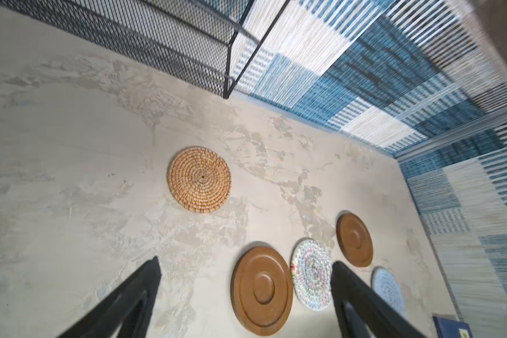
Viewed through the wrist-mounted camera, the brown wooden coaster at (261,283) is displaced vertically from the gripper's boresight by 0.196 metres down.
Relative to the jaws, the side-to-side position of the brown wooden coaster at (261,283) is 0.024 metres right.
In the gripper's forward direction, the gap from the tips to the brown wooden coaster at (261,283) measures 0.121 metres.
